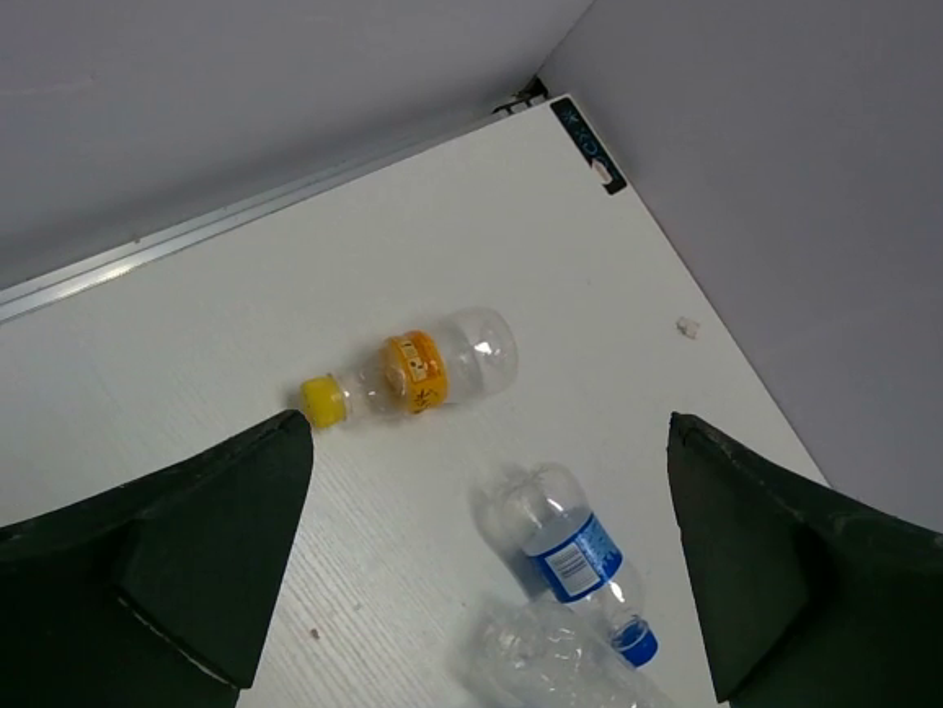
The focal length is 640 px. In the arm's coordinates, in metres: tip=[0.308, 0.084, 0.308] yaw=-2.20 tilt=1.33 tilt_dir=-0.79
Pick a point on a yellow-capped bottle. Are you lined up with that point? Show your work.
Yellow-capped bottle: pixel (428, 361)
Going straight down, the gripper lands at: (236, 547)
Gap right in the picture: about 0.090 m
Gap up in the picture: about 0.118 m
Picture right, in the arm's axes = (cos(yaw), sin(yaw)) = (cos(-2.20), sin(-2.20)) = (-0.589, -0.808)
Picture up, in the arm's axes = (-sin(yaw), cos(yaw)) = (0.808, -0.589)
Move = gap right * picture right + gap up * picture up = 0.090 * (-0.589, -0.808) + 0.118 * (0.808, -0.589) = (0.042, -0.142) m
Target = tip + move = (0.308, 0.084) + (0.042, -0.142) = (0.350, -0.058) m
Length of the move = sqrt(0.042^2 + (-0.142)^2) = 0.148 m
Lined up (within 0.02 m)? 0.148 >= 0.02, so no
